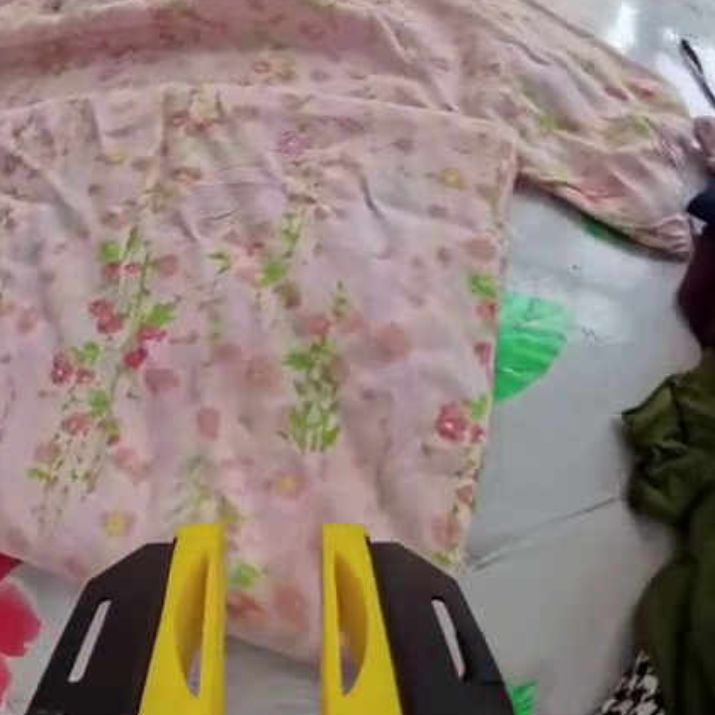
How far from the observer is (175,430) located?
0.201m

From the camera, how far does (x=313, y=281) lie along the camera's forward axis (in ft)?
0.774

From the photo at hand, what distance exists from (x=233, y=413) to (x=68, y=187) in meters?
0.199

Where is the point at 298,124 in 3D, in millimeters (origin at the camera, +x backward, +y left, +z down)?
(-298, 30, -149)

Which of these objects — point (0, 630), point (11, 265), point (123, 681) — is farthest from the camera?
point (11, 265)

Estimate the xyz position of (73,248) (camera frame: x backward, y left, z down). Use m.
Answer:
(-0.250, 0.156, -0.074)

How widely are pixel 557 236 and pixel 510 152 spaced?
0.205 feet

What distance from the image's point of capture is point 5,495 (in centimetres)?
18.5

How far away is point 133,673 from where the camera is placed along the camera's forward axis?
59 millimetres

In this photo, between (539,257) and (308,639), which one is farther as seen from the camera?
(539,257)

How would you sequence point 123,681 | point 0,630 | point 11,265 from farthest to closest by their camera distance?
point 11,265 → point 0,630 → point 123,681

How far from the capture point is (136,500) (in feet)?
0.613

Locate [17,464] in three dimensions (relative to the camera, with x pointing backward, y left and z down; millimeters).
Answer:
(-192, 166, 42)

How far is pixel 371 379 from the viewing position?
211mm

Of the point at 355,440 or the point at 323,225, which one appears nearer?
the point at 355,440

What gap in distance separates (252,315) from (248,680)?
0.165 meters

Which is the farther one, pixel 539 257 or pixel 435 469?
pixel 539 257

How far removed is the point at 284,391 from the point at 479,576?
118 mm

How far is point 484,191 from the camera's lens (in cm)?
28.2

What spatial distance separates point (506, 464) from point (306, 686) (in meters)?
0.134

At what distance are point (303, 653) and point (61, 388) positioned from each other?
0.174m

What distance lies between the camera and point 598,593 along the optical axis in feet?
0.643

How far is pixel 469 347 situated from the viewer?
22.4 cm
